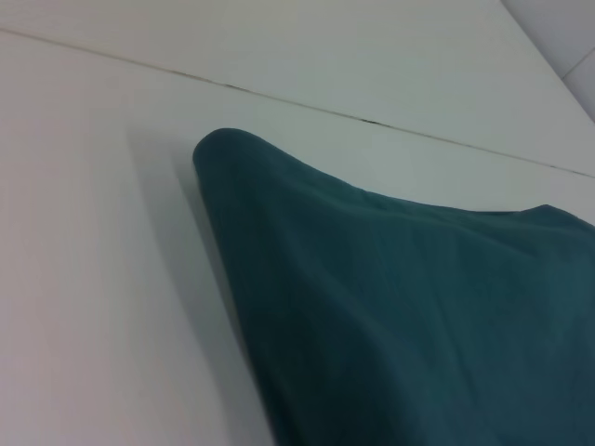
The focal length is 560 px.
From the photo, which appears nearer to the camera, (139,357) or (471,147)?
(139,357)

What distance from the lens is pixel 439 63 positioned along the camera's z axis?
549 mm

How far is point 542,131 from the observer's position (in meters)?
0.601

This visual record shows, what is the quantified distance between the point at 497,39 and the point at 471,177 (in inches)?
14.78

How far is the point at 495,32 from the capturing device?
2.431 ft

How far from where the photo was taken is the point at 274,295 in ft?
0.728

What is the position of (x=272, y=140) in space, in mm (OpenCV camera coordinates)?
(-10, -48, 316)

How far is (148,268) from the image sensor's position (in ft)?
0.714

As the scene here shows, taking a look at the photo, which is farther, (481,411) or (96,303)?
(481,411)

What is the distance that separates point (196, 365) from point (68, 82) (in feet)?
0.467

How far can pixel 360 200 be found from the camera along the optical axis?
0.311m

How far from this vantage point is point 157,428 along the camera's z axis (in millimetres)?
182

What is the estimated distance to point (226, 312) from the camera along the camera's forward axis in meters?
0.225

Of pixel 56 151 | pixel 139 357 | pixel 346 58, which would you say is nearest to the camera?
pixel 139 357

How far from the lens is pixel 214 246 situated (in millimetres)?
243

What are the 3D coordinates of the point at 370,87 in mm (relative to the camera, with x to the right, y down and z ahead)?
(60, -106, 431)

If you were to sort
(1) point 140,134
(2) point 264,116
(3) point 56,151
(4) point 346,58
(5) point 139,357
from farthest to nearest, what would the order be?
(4) point 346,58
(2) point 264,116
(1) point 140,134
(3) point 56,151
(5) point 139,357

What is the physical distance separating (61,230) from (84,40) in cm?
11.9

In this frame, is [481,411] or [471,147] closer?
[481,411]

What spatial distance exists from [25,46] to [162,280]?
5.02 inches

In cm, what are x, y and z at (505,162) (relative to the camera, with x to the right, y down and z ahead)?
(18.4, -5.6, 49.2)

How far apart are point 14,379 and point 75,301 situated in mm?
33

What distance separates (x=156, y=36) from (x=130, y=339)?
0.620 feet
